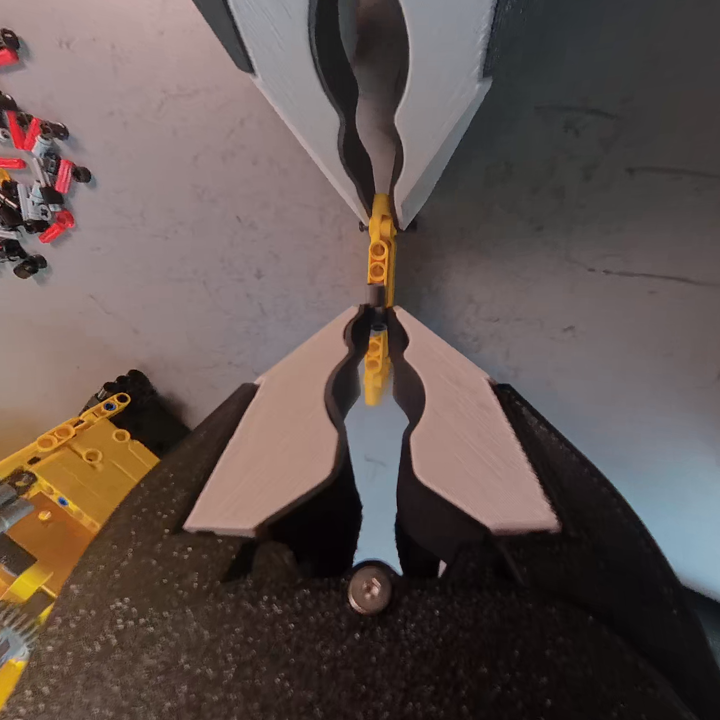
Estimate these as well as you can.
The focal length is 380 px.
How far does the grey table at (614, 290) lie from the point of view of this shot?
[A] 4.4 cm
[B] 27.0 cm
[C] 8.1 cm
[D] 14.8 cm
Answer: D
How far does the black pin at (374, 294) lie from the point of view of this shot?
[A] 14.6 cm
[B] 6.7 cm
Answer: A
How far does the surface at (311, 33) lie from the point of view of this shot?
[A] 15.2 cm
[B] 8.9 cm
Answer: B
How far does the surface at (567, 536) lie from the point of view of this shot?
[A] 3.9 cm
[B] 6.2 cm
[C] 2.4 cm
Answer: B
